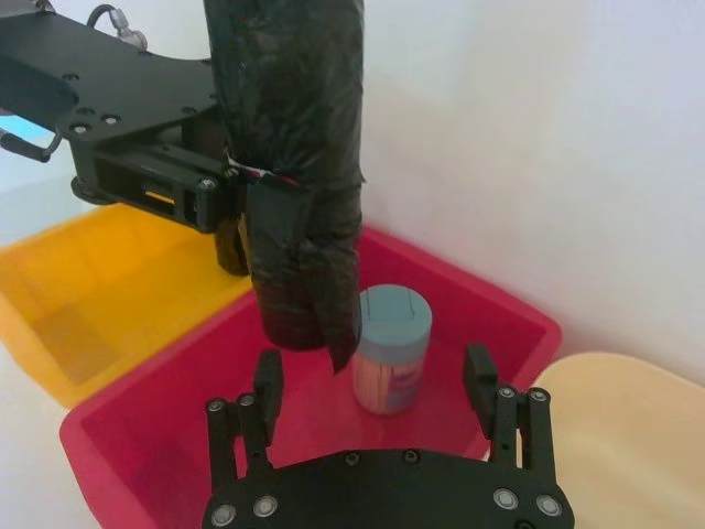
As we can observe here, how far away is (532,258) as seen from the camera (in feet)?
0.905

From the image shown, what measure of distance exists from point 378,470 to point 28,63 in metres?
0.177

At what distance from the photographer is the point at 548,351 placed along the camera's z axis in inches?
10.14

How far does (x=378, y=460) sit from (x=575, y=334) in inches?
8.71

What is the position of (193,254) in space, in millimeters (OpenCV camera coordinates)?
(-156, -10, 418)

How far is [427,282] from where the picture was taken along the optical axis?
0.317 metres

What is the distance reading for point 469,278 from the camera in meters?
0.305

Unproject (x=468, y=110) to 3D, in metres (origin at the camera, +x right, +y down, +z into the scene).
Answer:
(0.068, -0.092, 0.258)

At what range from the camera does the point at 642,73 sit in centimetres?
18.9

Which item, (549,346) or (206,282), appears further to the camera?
(206,282)

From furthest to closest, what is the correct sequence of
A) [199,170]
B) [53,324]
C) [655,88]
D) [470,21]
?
[53,324] → [470,21] → [655,88] → [199,170]

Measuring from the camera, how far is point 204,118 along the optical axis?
156 millimetres

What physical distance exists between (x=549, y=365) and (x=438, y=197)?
13.2 centimetres

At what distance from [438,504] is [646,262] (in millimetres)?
194

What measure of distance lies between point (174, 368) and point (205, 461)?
2.53 inches

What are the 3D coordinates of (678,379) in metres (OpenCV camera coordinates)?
(0.174, 0.062, 0.231)

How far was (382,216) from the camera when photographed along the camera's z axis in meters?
0.351

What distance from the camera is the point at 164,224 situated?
1.333ft

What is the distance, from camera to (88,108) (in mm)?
140

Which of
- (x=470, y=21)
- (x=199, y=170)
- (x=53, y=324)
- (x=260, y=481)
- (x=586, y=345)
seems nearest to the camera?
(x=260, y=481)

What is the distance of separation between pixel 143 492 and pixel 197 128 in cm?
22.1

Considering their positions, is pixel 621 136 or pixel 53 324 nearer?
pixel 621 136

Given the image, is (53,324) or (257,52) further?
(53,324)
